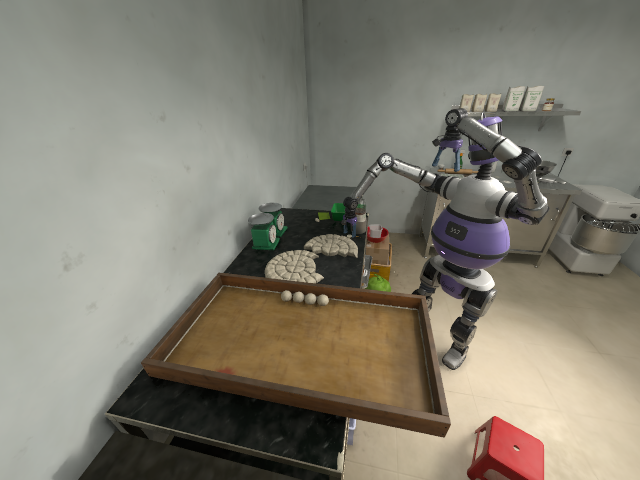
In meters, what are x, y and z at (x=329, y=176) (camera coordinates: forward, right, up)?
(3.339, 0.123, 0.820)

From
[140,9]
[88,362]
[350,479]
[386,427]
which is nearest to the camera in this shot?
[88,362]

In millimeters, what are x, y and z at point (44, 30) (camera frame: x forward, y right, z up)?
(635, -676, 514)

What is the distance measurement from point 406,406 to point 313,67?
121.50 inches

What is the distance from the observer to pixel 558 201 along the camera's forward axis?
245.0cm

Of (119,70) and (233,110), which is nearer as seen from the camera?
(119,70)

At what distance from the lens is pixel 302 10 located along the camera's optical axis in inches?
99.70

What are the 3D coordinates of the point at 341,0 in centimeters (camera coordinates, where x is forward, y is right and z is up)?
(244.3, 20.3, 226.1)

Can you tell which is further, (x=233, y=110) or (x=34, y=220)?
(x=233, y=110)

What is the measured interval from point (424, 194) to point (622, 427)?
242.2 centimetres

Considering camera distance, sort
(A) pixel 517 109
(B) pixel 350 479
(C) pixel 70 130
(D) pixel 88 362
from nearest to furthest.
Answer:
(C) pixel 70 130
(D) pixel 88 362
(B) pixel 350 479
(A) pixel 517 109

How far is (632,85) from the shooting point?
7.666 feet

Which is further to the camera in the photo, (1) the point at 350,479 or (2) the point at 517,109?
(2) the point at 517,109

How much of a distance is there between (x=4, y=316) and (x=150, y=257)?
417 mm

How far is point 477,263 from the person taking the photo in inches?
55.89

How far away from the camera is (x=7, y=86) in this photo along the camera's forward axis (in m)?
0.58

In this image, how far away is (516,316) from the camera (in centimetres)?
224.7

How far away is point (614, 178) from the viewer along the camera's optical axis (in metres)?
2.72

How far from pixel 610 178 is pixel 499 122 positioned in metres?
2.68

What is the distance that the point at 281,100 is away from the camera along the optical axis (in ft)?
7.17

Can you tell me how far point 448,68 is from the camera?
2.54 meters

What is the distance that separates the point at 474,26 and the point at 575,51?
909 mm

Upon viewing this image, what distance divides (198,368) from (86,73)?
943mm
